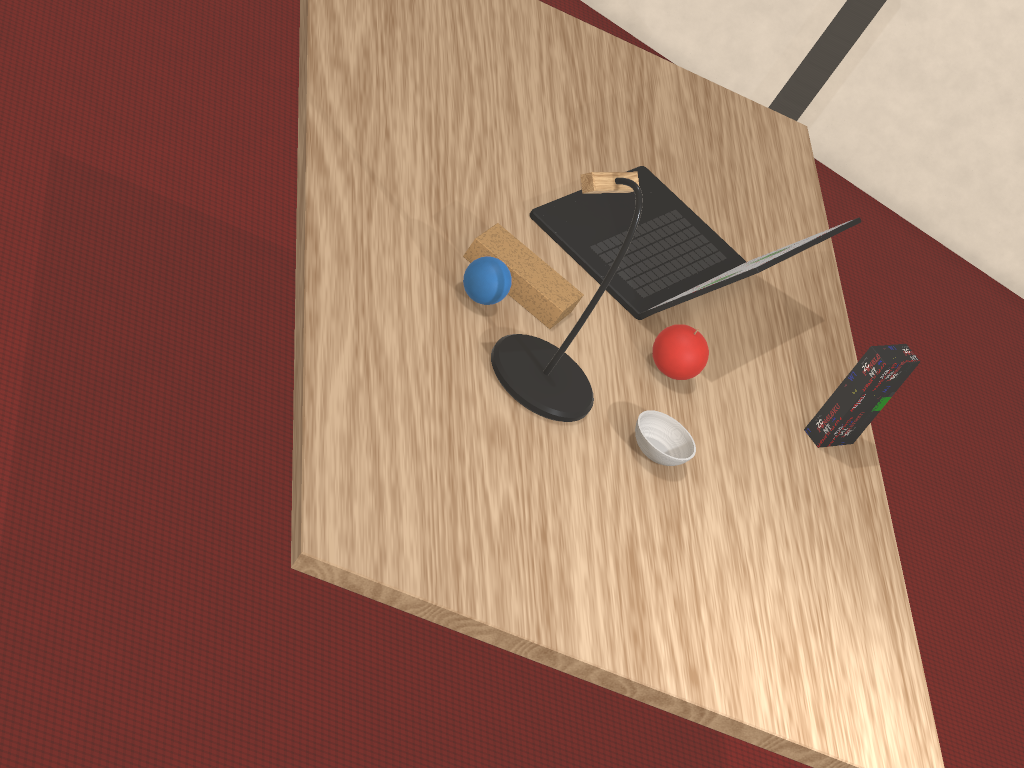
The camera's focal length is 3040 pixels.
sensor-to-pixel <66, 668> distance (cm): 452
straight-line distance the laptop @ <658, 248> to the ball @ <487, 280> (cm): 47
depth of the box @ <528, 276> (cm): 424
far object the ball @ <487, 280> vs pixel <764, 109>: pixel <764, 109>
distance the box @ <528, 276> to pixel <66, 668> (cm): 94
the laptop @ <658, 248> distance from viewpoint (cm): 453
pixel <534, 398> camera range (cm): 406
